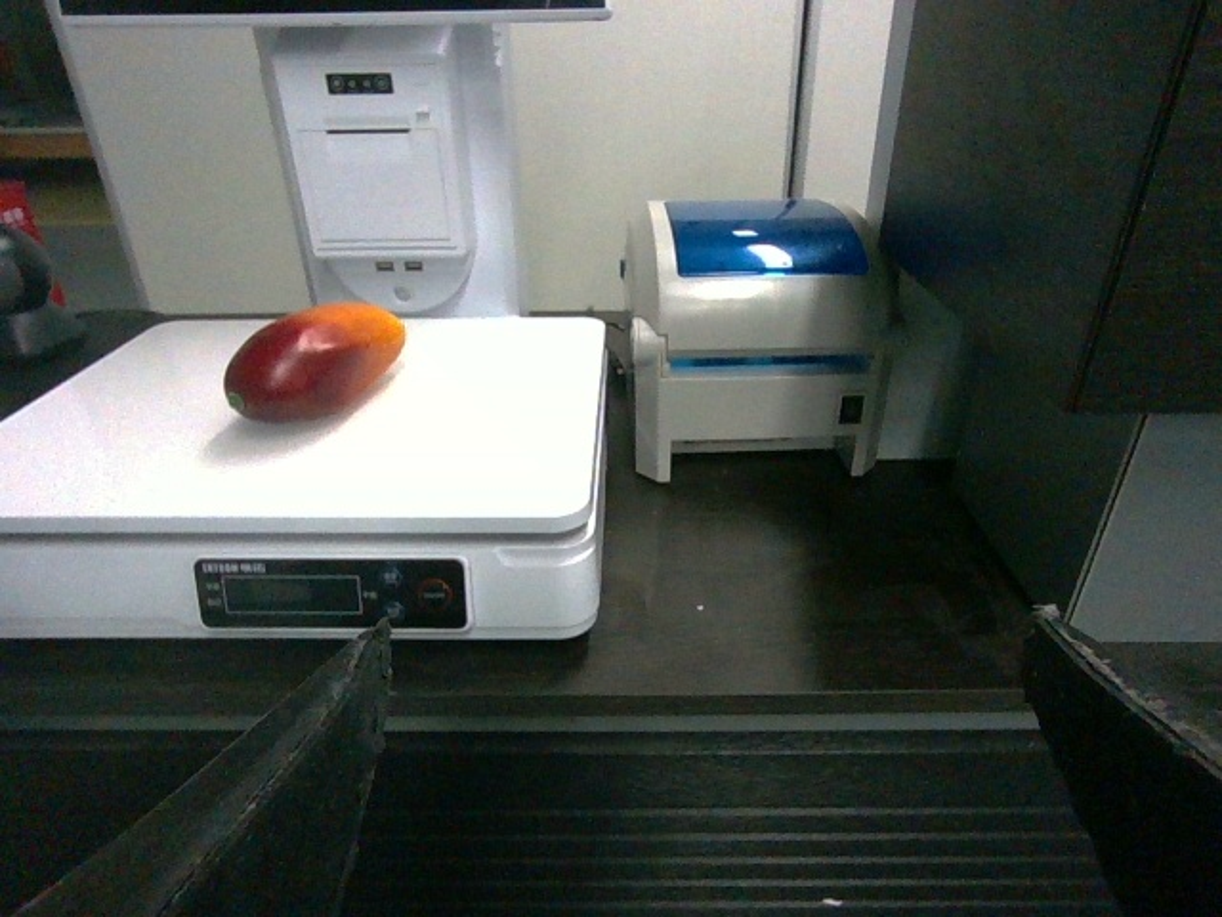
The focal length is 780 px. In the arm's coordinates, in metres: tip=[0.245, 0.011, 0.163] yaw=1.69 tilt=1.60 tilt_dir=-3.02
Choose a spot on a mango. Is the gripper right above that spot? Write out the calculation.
Mango: at (310, 362)
Where the gripper would land: below the image
Offset right in the image ≈ -0.186 m
Offset up in the image ≈ 0.314 m
Image right, in the arm's axes = (cos(yaw), sin(yaw)) = (cos(1.69), sin(1.69)) = (-0.119, 0.993)
Image up, in the arm's axes = (-sin(yaw), cos(yaw)) = (-0.993, -0.119)
Move = offset right * image right + offset up * image up = -0.186 * (-0.119, 0.993) + 0.314 * (-0.993, -0.119) = (-0.290, -0.222) m
Target = tip + move = (0.245, 0.011) + (-0.290, -0.222) = (-0.045, -0.211) m
Length of the move = sqrt((-0.290)^2 + (-0.222)^2) = 0.365 m
Lined up (within 0.02 m)? 0.365 >= 0.02, so no
